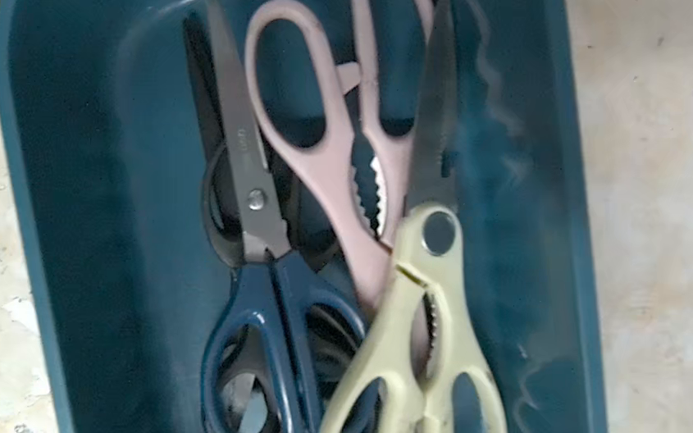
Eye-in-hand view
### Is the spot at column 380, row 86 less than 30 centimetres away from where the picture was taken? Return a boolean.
True

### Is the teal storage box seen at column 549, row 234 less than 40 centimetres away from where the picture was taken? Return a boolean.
True

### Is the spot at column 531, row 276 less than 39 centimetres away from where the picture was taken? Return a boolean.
True

